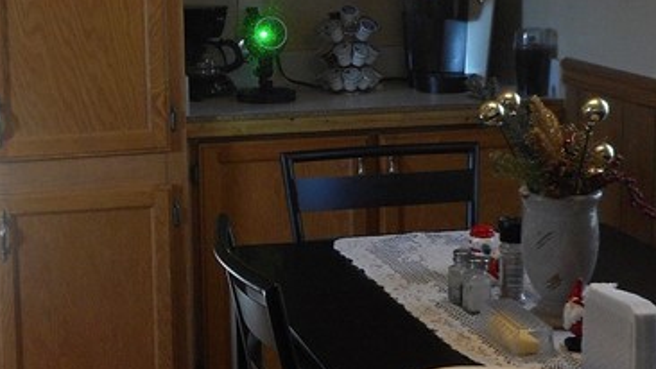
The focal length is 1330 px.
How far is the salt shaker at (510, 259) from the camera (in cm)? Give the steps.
Edges: (509, 215), (512, 300)
Real size: about 14.2 cm
Apparent size = sqrt((512 - 509)^2 + (300 - 215)^2) = 85 px
Depth = focal length * real size / apparent size = 1330 * 14.2 / 85 = 222.2 cm
